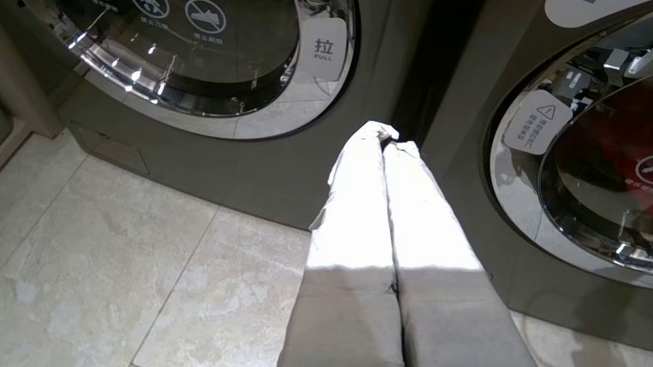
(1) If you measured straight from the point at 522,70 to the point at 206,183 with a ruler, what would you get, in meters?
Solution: 0.751 m
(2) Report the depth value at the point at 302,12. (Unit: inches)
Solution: 22.2 in
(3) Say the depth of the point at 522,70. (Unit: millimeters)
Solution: 522 mm
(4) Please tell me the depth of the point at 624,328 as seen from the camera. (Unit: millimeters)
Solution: 969 mm
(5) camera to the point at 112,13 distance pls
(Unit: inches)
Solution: 27.8 in
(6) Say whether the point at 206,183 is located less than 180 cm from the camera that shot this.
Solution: yes
